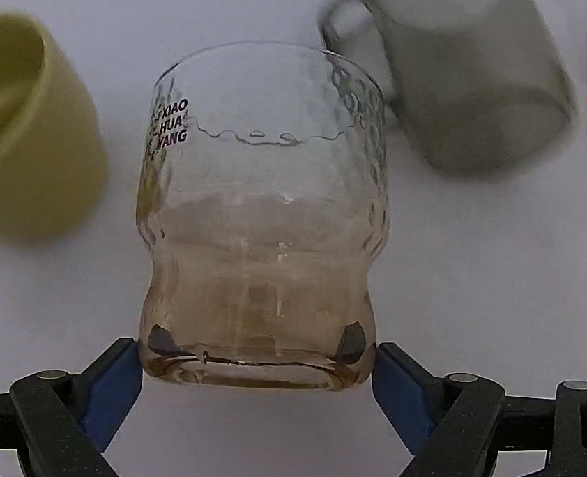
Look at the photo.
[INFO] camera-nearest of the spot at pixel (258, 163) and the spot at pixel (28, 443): the spot at pixel (28, 443)
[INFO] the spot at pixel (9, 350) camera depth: 21 cm
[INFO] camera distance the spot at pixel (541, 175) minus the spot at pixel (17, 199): 3 cm
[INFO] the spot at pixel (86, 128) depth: 19 cm
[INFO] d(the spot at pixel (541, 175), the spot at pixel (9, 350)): 25 cm
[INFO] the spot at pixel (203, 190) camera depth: 12 cm
